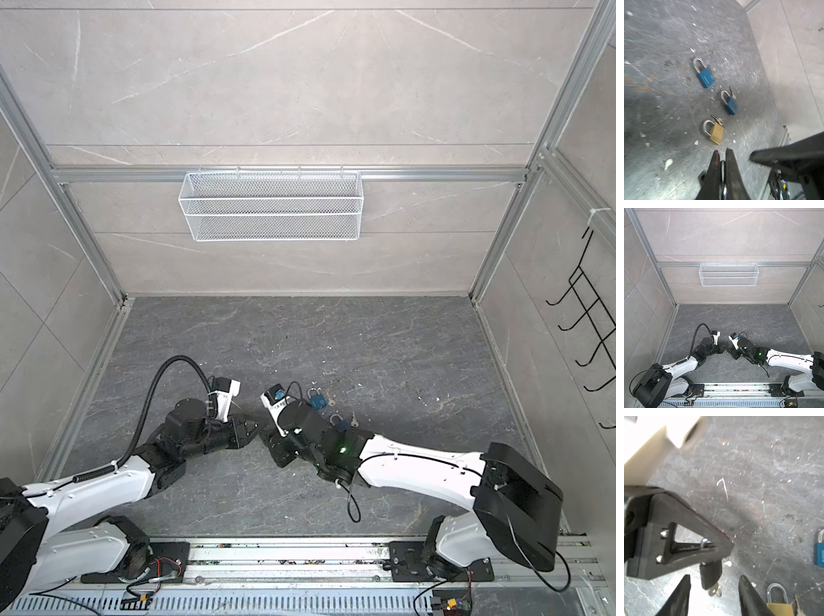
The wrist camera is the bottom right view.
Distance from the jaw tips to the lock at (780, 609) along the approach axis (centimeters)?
Approx. 2.6 centimeters.

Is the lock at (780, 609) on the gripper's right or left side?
Right, no doubt.

